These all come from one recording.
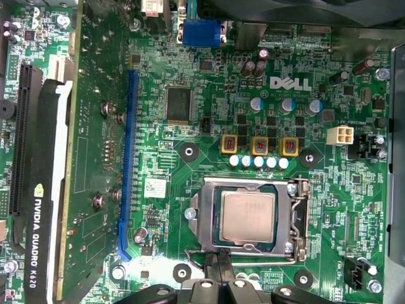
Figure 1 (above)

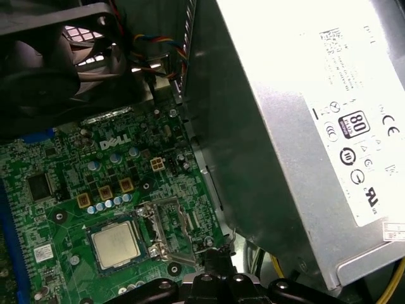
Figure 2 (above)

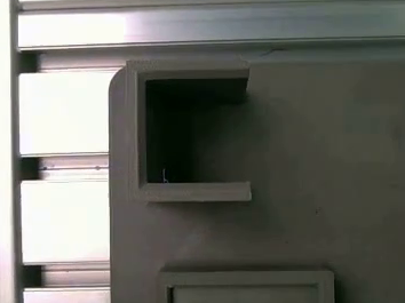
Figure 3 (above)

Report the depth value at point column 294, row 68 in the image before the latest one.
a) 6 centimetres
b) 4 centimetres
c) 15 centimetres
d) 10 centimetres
d

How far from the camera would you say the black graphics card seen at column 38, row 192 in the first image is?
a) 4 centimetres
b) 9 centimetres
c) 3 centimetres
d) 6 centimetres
b

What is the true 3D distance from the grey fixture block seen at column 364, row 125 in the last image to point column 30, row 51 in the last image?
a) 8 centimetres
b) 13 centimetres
b

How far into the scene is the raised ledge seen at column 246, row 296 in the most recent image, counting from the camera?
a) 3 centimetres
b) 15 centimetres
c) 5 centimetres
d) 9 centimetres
b

